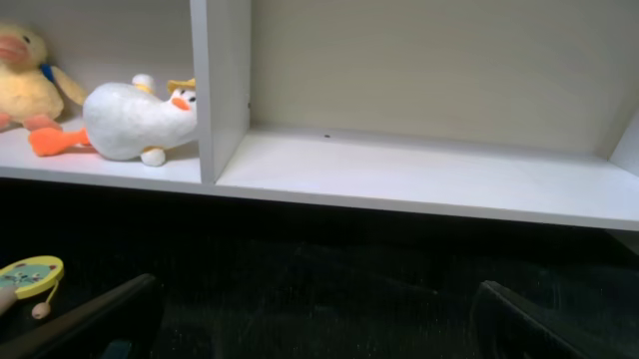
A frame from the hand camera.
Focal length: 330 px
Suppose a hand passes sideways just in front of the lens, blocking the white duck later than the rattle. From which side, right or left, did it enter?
Left.

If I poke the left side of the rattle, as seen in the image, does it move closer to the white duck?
Yes.

